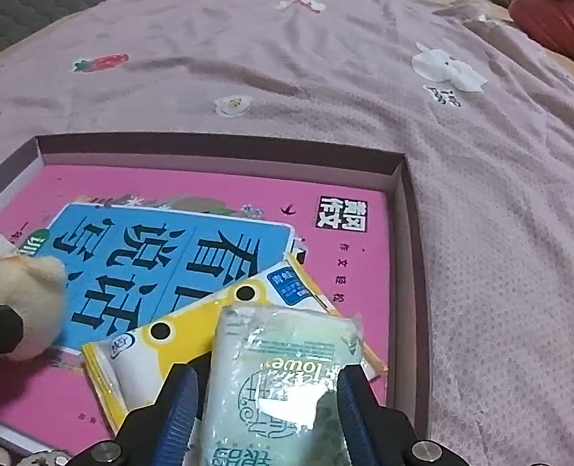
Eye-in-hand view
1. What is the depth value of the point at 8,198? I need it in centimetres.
Approximately 26.5 centimetres
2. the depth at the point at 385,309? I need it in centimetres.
Approximately 19.5 centimetres
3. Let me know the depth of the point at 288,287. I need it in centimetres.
Approximately 18.7 centimetres
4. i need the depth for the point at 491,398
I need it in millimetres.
Approximately 159 millimetres
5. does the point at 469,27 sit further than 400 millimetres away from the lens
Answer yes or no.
Yes
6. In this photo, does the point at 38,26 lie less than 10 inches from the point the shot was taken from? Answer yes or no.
No
